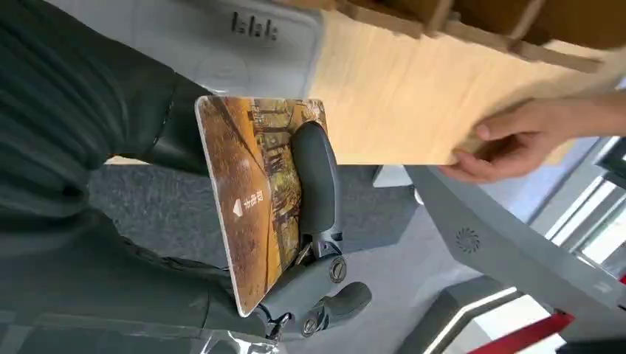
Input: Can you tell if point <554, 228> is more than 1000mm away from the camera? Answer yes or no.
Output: yes
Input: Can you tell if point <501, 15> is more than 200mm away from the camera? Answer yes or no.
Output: no
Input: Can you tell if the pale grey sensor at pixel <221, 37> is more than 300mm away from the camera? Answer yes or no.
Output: no
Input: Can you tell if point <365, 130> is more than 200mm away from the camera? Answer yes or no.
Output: yes
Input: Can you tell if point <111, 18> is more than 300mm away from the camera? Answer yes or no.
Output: no
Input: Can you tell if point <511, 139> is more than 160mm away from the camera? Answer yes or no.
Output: yes
